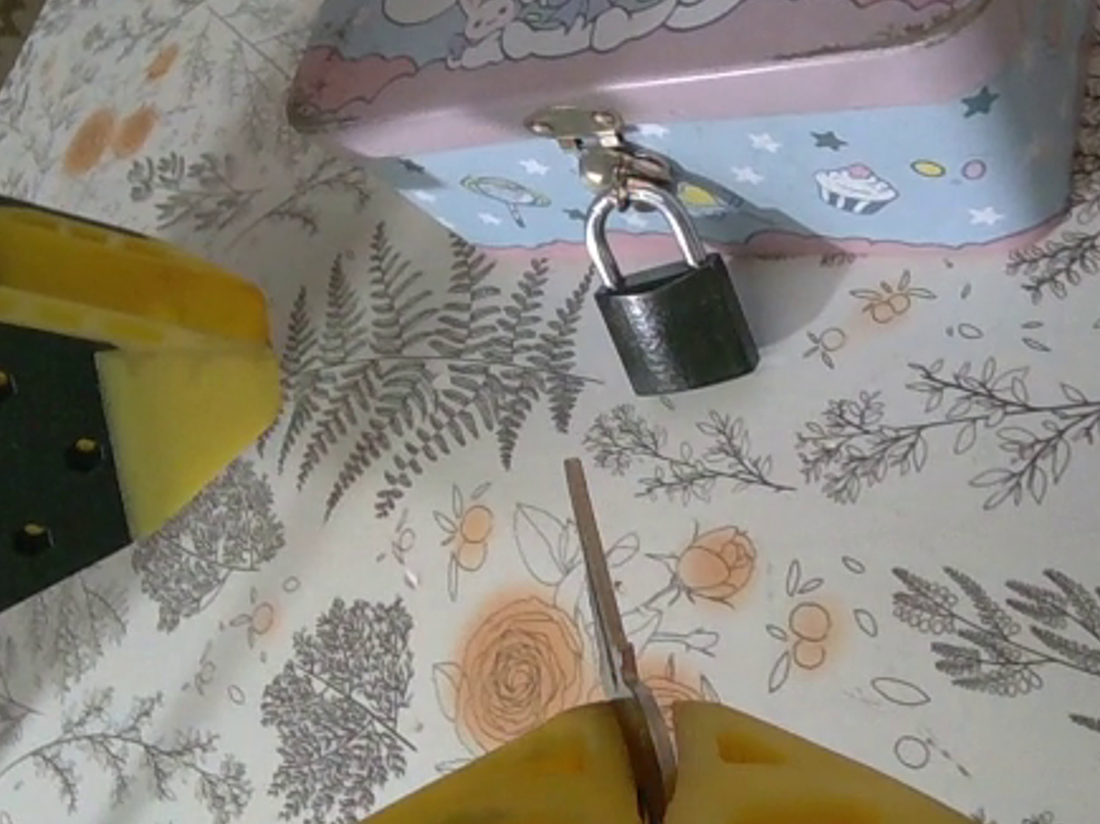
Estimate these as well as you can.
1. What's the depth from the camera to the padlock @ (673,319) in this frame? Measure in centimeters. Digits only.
22.3
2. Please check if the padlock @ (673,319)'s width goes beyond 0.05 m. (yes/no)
no
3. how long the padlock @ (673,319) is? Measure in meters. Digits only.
0.049
